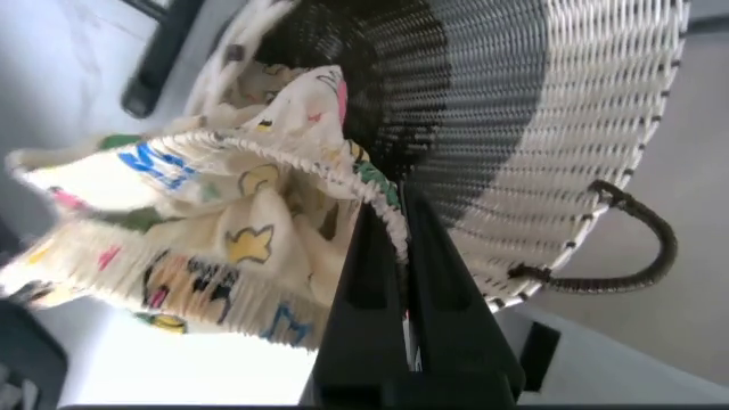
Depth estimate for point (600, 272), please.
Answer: 94.1 centimeters
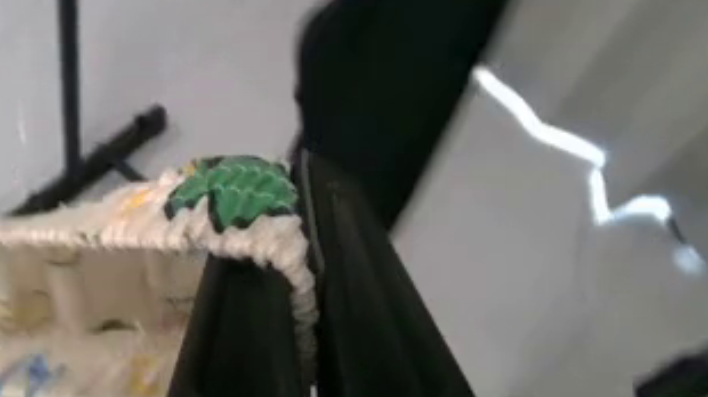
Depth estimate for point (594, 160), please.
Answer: 143.8 centimeters
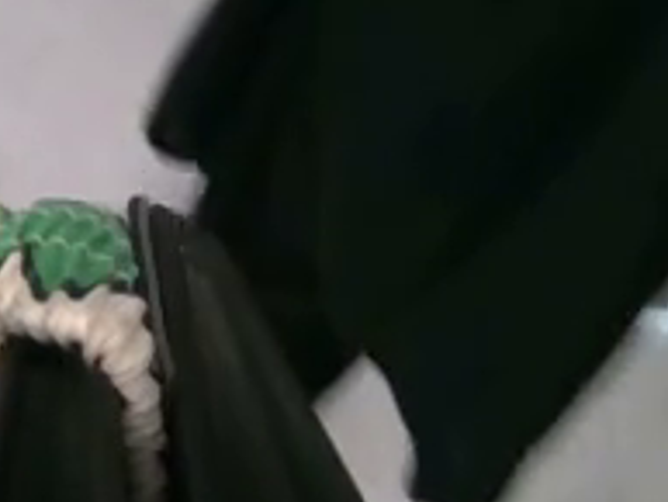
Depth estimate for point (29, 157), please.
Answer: 120.7 centimeters
